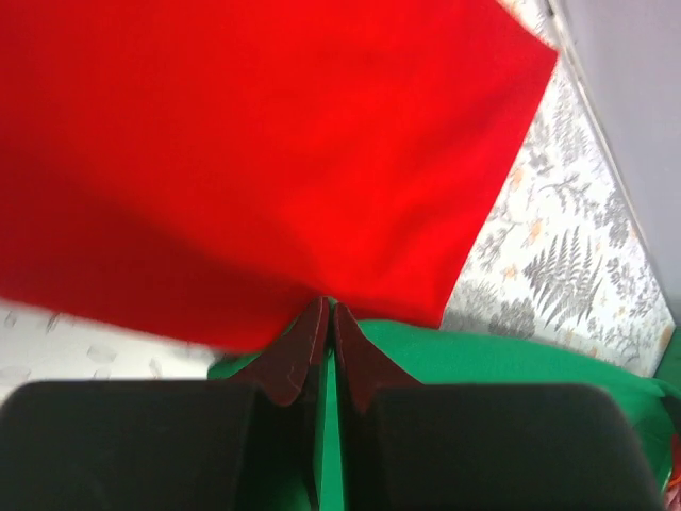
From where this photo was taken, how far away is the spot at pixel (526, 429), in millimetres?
31
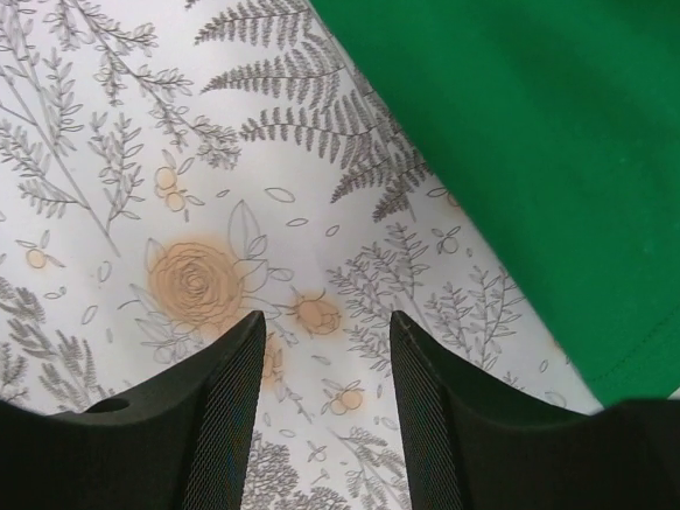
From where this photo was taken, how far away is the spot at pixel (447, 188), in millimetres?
183
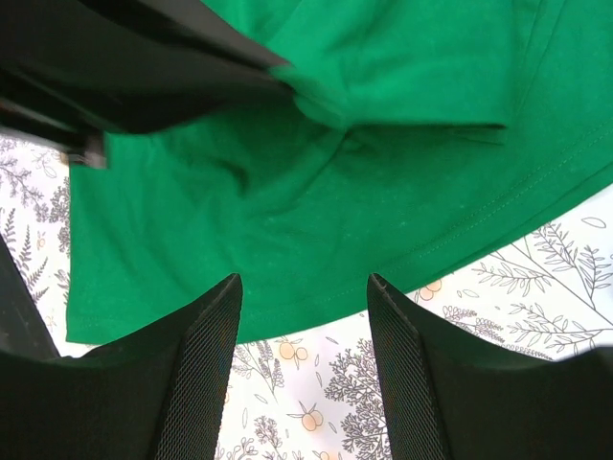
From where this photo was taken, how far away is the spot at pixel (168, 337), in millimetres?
84
